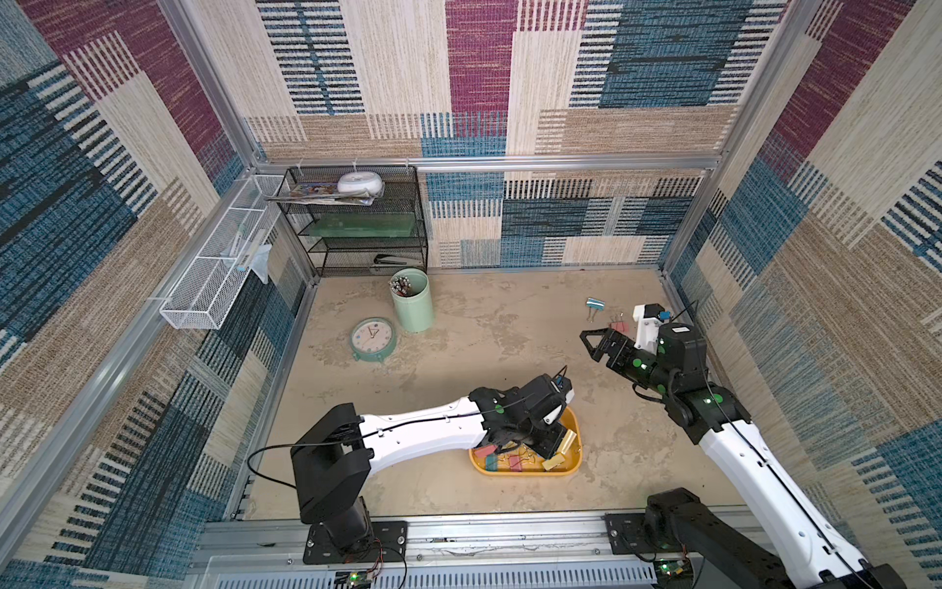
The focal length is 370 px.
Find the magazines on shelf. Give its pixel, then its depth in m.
(300, 192), 0.927 m
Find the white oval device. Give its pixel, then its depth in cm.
(355, 183), 90.5 cm
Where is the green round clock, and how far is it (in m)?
(373, 339), 1.030 m
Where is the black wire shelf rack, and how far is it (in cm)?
(351, 222), 100.2 cm
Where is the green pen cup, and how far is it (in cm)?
(410, 287), 96.8 cm
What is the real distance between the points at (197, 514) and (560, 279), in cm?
108.2
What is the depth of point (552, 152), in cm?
95.8
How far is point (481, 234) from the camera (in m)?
1.17
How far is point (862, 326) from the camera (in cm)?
64.0
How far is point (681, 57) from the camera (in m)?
0.79
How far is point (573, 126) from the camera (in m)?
0.91
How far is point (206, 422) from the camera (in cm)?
78.4
